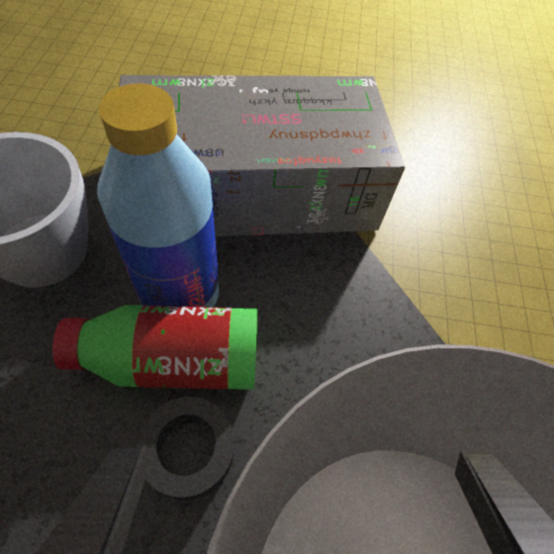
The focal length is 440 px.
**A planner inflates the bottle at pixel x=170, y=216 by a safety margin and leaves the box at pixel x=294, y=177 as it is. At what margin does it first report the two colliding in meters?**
Roughly 0.02m.

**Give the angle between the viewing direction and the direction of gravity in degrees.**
Roughly 32°.

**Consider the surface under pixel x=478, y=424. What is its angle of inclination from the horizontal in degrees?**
Roughly 77°.

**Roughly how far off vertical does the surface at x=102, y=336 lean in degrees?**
Roughly 62°.

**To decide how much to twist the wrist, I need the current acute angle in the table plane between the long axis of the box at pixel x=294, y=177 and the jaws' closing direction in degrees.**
Roughly 6°.

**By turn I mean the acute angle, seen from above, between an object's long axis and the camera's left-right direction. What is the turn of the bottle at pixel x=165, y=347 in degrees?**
Roughly 0°.

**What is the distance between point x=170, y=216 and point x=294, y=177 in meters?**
Roughly 0.11m.

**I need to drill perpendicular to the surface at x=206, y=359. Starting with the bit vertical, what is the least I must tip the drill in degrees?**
Roughly 38°.

